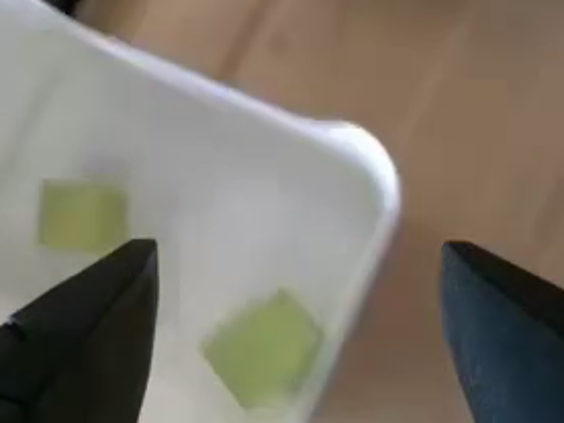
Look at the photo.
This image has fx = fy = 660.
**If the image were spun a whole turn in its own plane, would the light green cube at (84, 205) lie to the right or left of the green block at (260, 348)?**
left

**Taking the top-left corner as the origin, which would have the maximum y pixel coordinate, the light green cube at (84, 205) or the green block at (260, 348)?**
the green block

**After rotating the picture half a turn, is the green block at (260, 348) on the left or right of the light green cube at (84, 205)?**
left

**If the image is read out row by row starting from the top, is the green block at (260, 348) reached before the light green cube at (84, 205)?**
no

